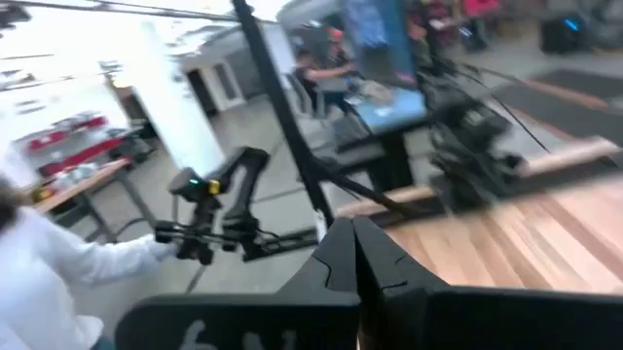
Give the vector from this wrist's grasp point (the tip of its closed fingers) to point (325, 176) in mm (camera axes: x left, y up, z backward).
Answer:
(-11, 20, -695)

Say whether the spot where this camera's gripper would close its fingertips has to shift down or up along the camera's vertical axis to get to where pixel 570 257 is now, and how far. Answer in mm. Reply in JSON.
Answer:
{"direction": "down", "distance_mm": 138}

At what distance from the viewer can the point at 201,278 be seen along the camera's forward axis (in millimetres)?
2736

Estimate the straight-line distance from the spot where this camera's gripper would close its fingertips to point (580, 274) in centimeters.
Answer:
67.3

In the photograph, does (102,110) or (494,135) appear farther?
(102,110)

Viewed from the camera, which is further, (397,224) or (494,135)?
(397,224)

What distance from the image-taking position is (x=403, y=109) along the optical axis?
119.5cm

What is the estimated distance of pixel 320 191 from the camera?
0.813 m

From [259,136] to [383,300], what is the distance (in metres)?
5.161

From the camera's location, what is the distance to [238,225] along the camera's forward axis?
90.6 centimetres

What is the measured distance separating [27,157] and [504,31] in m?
6.260

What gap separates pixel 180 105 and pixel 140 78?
0.611m

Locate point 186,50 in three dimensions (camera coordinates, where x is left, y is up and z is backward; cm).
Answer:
(196.1, 190.6, -469.7)

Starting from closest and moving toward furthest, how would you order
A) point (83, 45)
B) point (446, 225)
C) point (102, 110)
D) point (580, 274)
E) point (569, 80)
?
point (580, 274) → point (446, 225) → point (569, 80) → point (83, 45) → point (102, 110)

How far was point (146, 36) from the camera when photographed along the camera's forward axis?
4.172 metres

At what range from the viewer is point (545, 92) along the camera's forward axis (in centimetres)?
351.3

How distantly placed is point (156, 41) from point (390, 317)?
5.127 metres

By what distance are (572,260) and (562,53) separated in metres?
4.685

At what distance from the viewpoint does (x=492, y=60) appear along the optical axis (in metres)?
4.171

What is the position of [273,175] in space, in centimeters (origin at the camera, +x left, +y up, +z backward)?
(58.8, 2.0, -421.9)

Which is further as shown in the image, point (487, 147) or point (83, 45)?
point (83, 45)

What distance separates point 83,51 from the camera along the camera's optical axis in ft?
13.501

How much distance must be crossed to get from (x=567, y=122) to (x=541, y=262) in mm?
2981

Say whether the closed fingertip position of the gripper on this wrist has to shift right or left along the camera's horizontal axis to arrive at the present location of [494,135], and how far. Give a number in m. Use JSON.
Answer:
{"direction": "right", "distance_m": 0.332}

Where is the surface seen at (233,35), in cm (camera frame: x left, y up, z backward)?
(137.5, 231.9, -513.4)

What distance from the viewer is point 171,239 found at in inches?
30.76

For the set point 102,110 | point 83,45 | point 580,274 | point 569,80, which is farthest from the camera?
point 102,110
